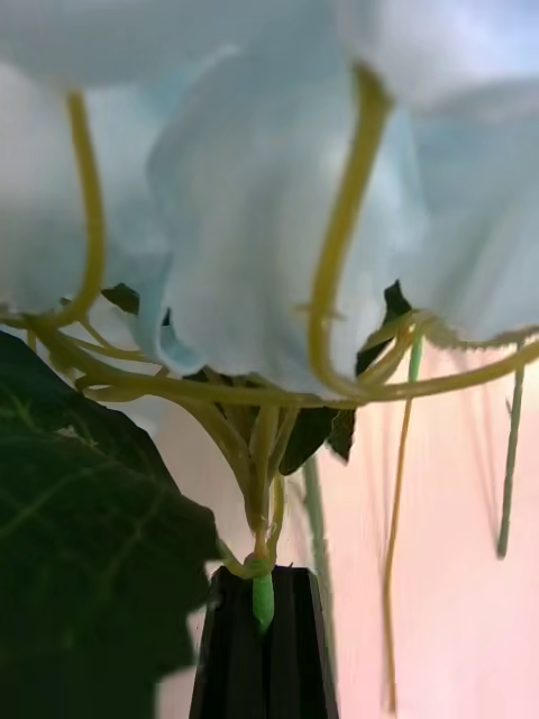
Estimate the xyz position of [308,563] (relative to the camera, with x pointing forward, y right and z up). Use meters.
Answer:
(0.180, 0.017, -0.084)

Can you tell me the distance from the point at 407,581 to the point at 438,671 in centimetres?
6.2

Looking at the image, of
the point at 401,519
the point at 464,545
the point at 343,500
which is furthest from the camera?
the point at 464,545

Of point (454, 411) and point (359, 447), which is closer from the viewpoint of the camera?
point (359, 447)

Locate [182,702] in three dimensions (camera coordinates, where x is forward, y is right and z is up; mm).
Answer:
(135, -26, -106)

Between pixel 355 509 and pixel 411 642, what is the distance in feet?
0.284

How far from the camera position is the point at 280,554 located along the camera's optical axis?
0.170 m

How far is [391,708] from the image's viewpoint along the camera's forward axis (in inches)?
8.21

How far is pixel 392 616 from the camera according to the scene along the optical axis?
21.8 centimetres

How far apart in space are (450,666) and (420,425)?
142mm

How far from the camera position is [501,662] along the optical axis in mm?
305

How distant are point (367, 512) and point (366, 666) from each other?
0.223 ft

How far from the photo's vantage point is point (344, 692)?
0.614 feet

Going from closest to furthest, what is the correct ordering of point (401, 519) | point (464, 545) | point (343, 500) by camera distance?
point (343, 500) → point (401, 519) → point (464, 545)

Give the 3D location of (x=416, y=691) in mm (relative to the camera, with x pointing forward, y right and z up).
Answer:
(226, 77, -172)

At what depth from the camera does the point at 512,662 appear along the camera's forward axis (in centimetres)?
31.9

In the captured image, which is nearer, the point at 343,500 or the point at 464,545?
the point at 343,500

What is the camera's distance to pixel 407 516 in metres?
0.239

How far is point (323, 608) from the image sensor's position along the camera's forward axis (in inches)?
7.24

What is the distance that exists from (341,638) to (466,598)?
133mm

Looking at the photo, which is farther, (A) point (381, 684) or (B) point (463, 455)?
(B) point (463, 455)

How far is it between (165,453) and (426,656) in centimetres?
20.1

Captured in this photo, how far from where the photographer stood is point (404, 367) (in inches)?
9.99
